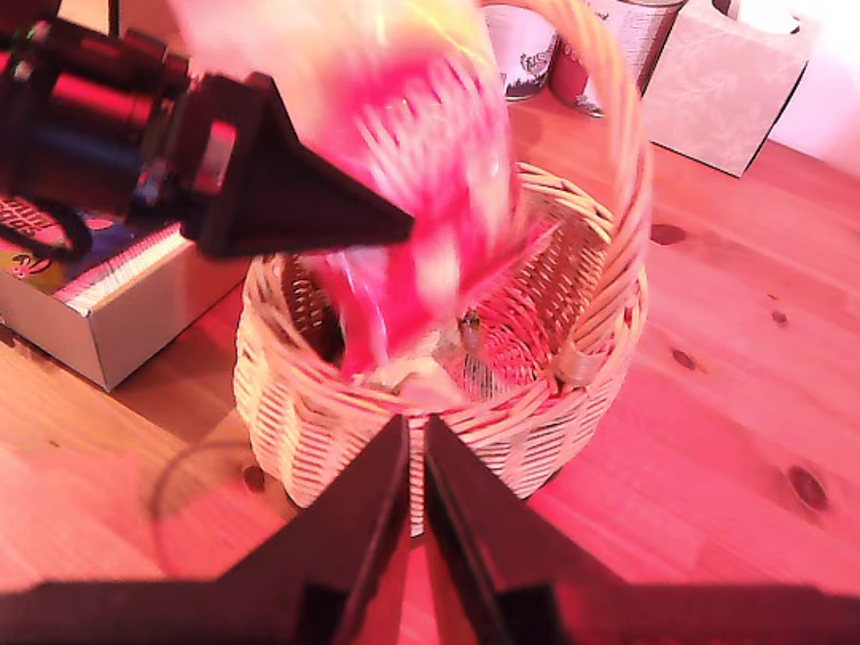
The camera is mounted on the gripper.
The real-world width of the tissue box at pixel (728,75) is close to 11.0 cm.
